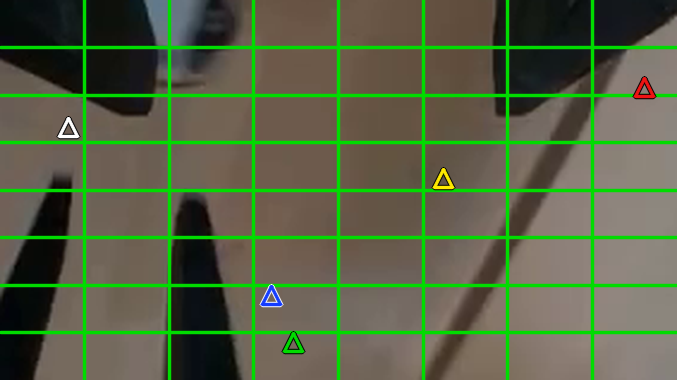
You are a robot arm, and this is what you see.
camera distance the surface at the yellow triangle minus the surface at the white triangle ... 3in.
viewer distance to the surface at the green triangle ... 18in.
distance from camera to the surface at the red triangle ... 8in.
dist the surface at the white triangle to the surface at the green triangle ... 8in.
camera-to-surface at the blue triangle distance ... 17in.
